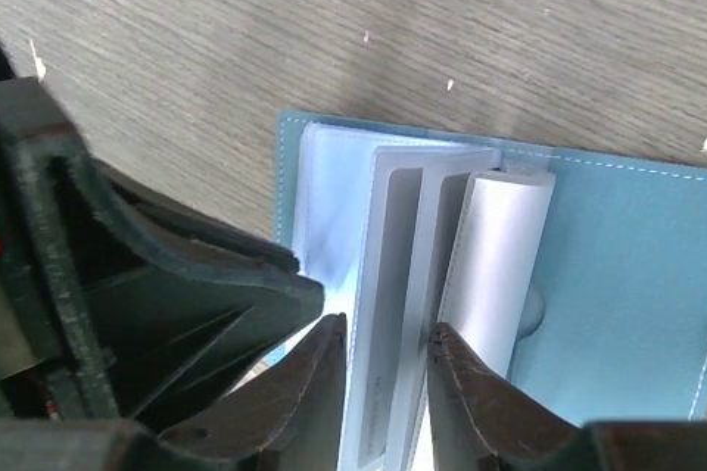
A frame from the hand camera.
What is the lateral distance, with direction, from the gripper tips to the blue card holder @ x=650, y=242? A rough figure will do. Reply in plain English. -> Looks like 8 centimeters to the right.
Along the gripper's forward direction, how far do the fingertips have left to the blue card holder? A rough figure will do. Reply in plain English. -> 3 centimeters from the fingertips.
